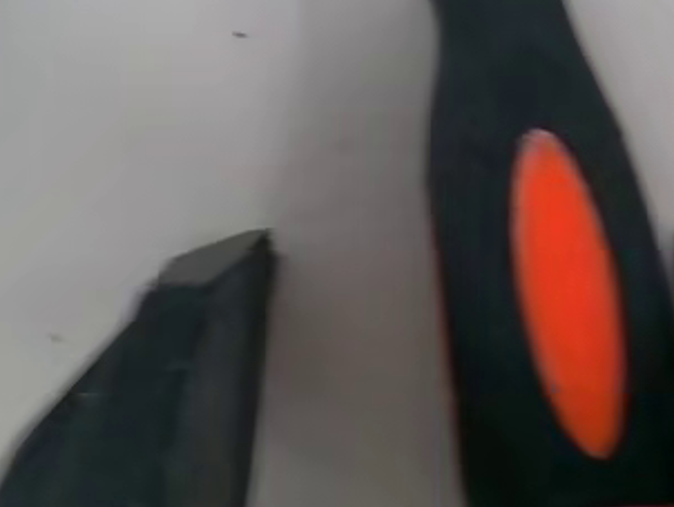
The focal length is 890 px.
What is the direct line distance between the point at <362, 434> and the point at <338, 135>? Give it in millimetres. A rough figure will do.
=> approx. 37 mm
Which object has the greater depth, the point at <135, 139> or the point at <23, 501>?
=> the point at <135, 139>
what is distance of the point at <362, 434> to the camera
Give it in millimetres. A rough figure will do.
=> approx. 96 mm
Tell which is farther away: the point at <465, 378> or the point at <338, 135>.
=> the point at <338, 135>
How far away from the viewer does the point at <523, 376> sit? Give it in millimetres. A rough figure will do.
=> approx. 81 mm
Tell me how far into the scene the point at <661, 347> sits, measured from the camera. Give it in millimetres. A rough figure will do.
=> approx. 81 mm
